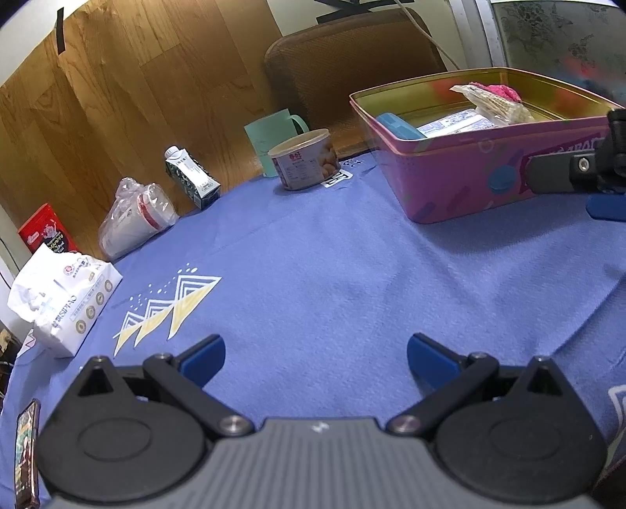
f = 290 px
The brown chair at (x=352, y=66) and the bagged cup at (x=135, y=219) sit about 49 centimeters from each other.
The depth of the brown chair at (x=352, y=66) exceeds that of the round can at (x=305, y=158) by 12 centimeters.
The image puts the bagged cup at (x=135, y=219) at a depth of 43 centimeters.
Between the mint mug at (x=273, y=137) and the spot at pixel (x=286, y=416), the object deeper in the scene is the mint mug at (x=273, y=137).
Between the spot at pixel (x=241, y=115) and the spot at pixel (x=530, y=149), the lens is nearest to the spot at pixel (x=530, y=149).
Relative to the camera, the milk carton at (x=192, y=176) sits at a depth of 46 centimeters.
Weighing the spot at pixel (x=228, y=399) against the spot at pixel (x=182, y=243) for camera distance, the nearer is the spot at pixel (x=228, y=399).
Seen from the camera, of the spot at pixel (x=377, y=256) and the spot at pixel (x=245, y=271) the further one is the spot at pixel (x=245, y=271).
